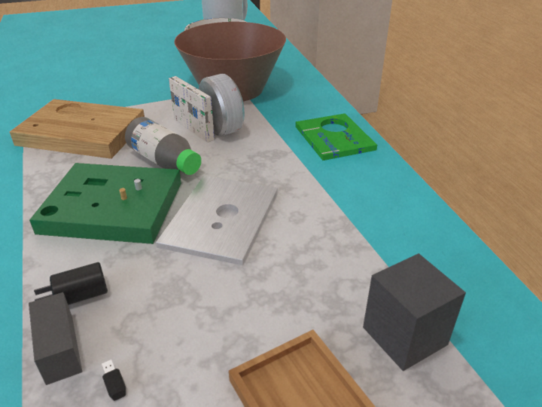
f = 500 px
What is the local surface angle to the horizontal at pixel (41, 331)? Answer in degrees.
0
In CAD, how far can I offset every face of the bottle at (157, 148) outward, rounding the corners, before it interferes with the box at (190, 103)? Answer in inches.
2
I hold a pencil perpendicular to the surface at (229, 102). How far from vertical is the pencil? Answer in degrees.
62
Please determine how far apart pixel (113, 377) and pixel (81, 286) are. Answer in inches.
4
